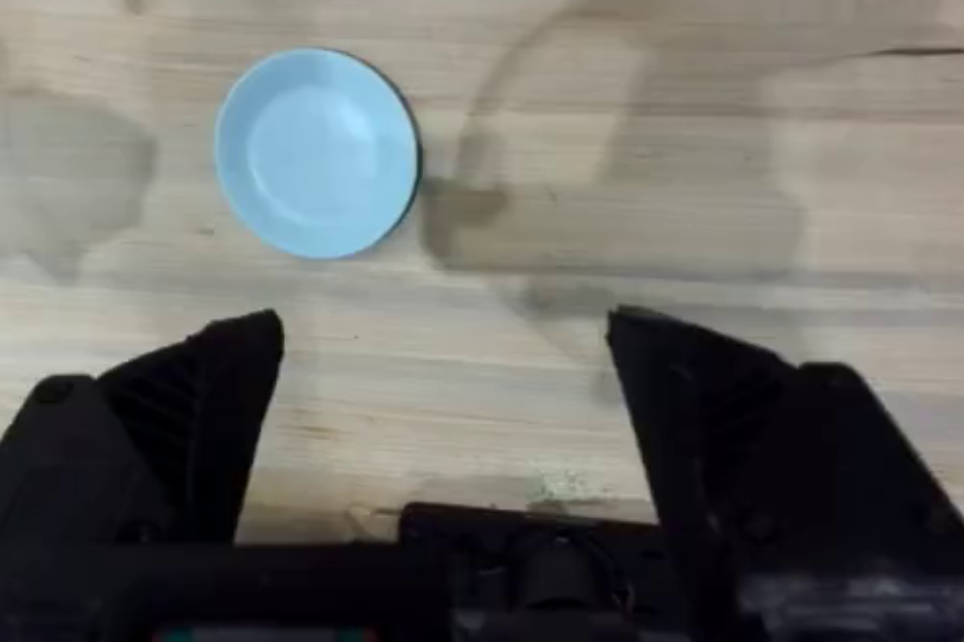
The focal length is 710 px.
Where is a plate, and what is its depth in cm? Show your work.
Location: (318, 144)
Edge pixels: (316, 49), (316, 257)
Size in pixels = 257 - 49 = 208 px
Real size ~ 11.3 cm
Depth = focal length * real size / size in pixels = 710 * 11.3 / 208 = 38.6 cm
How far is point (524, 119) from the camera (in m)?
0.378
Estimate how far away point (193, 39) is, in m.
0.391
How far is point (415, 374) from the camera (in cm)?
42.7
